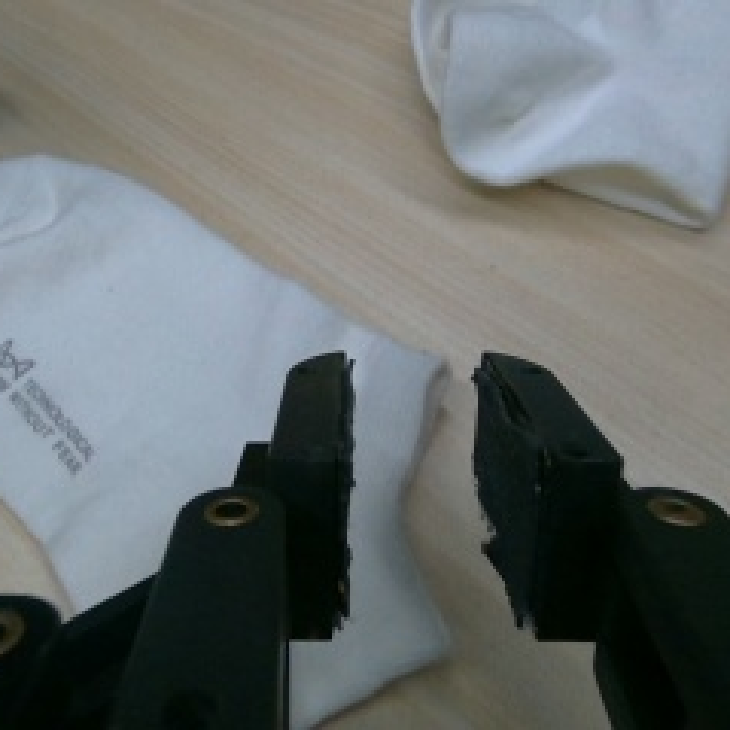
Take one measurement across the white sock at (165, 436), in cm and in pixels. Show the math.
Physical size ≈ 8.6 cm
Edge pixels: (71, 597), (263, 269)
Size in pixels = √((263 − 71)² + (597 − 269)²) = 380 px
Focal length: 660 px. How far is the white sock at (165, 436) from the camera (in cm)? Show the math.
Distance = focal length × physical size / size in pixels = 660 × 8.6 / 380 = 14.9 cm
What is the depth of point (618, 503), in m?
0.069
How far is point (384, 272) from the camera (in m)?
0.167
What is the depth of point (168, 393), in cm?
15.5
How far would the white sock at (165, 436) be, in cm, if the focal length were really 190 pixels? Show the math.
Distance = focal length × physical size / size in pixels = 190 × 8.6 / 380 = 4.3 cm
